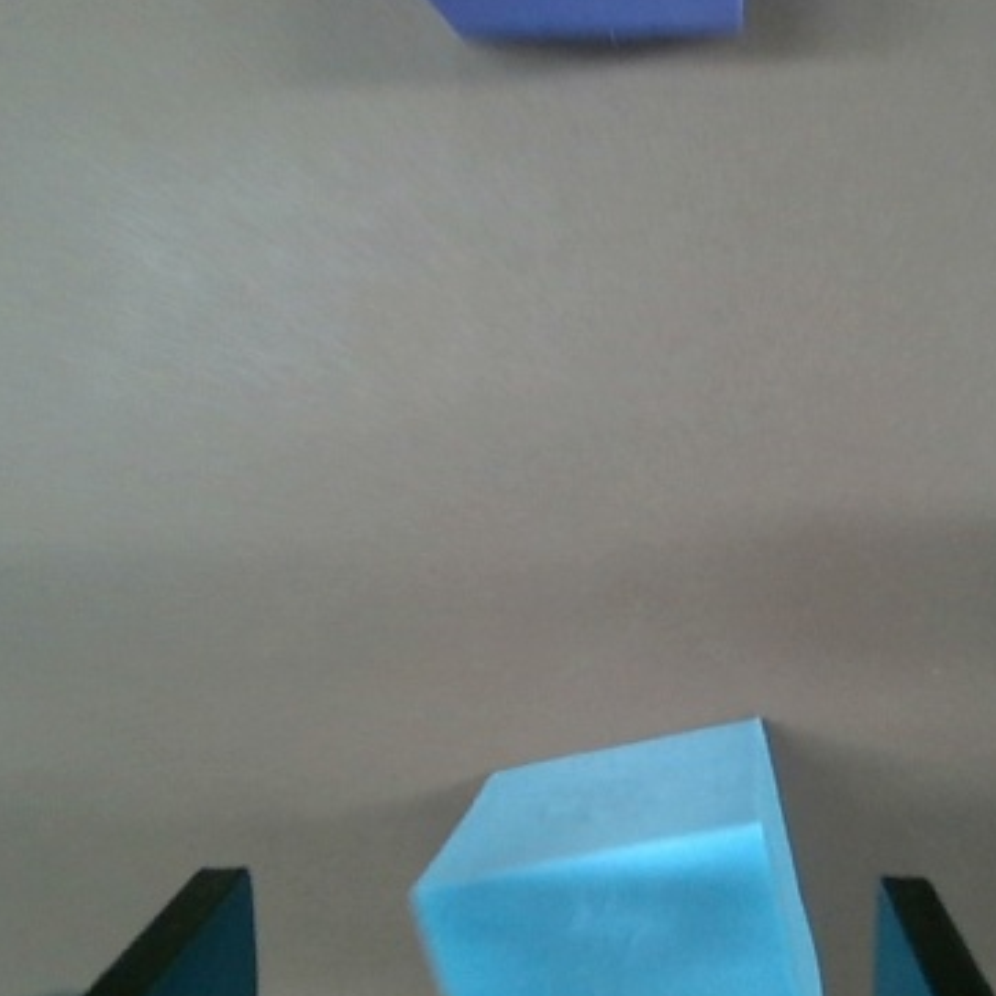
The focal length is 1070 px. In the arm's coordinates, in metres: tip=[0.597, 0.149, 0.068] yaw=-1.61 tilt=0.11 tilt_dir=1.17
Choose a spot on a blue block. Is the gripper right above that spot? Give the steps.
Blue block: at (631, 964)
Spot straight below the gripper: (579, 888)
Gap right in the image ≈ 0.008 m
Gap up in the image ≈ -0.013 m
Image right, in the arm's axes = (cos(yaw), sin(yaw)) = (cos(-1.61), sin(-1.61)) = (-0.039, -0.999)
Image up, in the arm's axes = (-sin(yaw), cos(yaw)) = (0.999, -0.039)
Move = gap right × image right + gap up × image up = 0.008 × (-0.039, -0.999) + (-0.013) × (0.999, -0.039) = (-0.013, -0.007) m
Target = tip + move = (0.597, 0.149) + (-0.013, -0.007) = (0.584, 0.142) m
Length of the move = √((-0.013)² + (-0.007)²) = 0.015 m
Lined up (within 0.02 m)? 0.015 < 0.02, so yes
